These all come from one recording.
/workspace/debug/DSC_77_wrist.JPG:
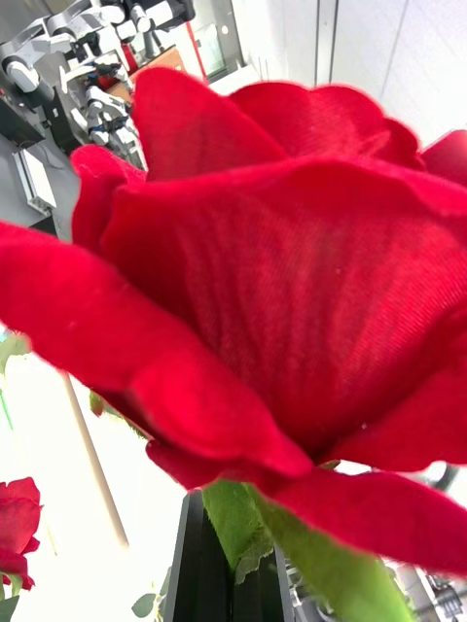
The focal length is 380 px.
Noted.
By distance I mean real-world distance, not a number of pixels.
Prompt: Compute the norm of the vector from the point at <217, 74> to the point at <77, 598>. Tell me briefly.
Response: That's roughly 6.9m.

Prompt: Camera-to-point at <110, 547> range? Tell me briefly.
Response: 0.5m or so.

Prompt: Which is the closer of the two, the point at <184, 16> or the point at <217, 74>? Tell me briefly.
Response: Looks like the point at <184, 16>.

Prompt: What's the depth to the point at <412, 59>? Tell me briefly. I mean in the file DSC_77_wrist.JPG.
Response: 2.9m.

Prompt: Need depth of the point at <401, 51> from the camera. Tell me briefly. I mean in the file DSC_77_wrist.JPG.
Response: Maybe 2.9m.

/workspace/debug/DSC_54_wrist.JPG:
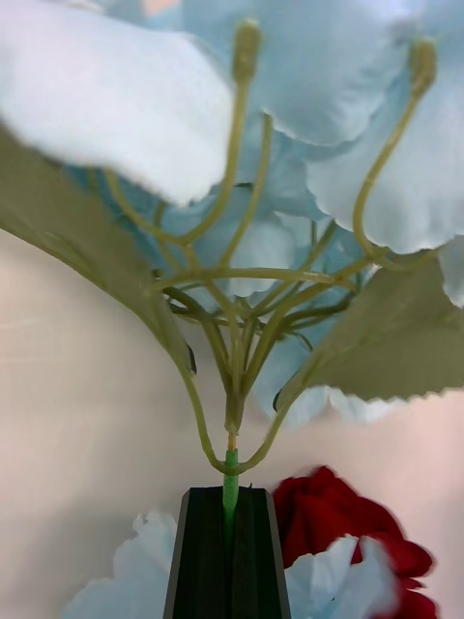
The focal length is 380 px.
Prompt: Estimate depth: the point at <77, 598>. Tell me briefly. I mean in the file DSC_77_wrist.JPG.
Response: Roughly 0.4m.

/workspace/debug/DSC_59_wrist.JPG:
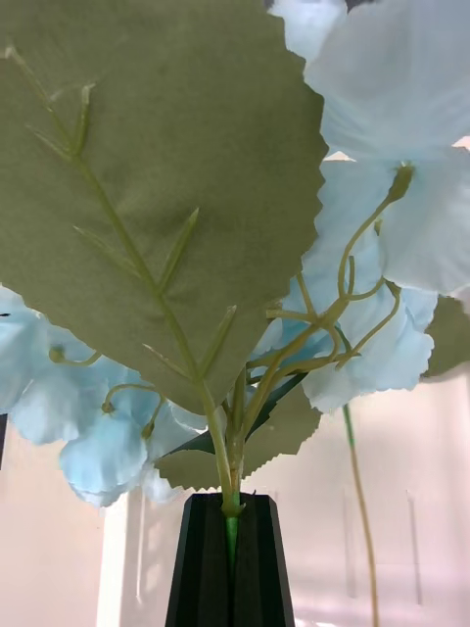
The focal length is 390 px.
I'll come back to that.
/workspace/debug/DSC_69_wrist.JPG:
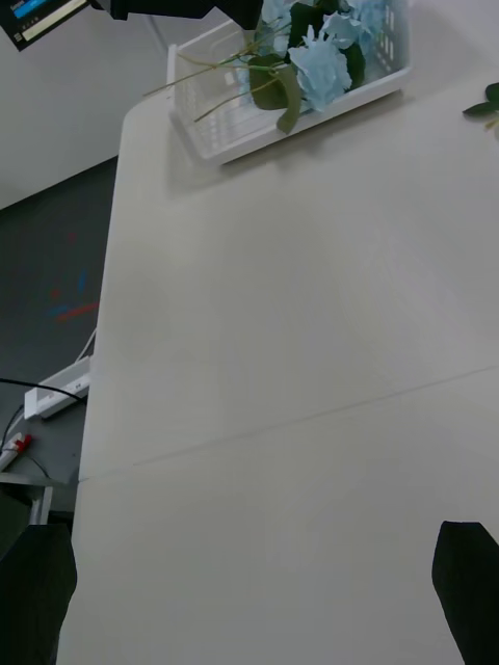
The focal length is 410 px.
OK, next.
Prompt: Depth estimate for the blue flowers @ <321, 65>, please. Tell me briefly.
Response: 0.6m.

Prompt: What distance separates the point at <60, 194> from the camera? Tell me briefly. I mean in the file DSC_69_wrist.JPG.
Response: It's about 2.6m away.

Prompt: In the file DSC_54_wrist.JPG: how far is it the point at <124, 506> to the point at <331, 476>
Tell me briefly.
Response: I get 0.1m.

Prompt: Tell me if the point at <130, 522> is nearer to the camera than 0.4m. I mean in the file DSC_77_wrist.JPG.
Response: No.

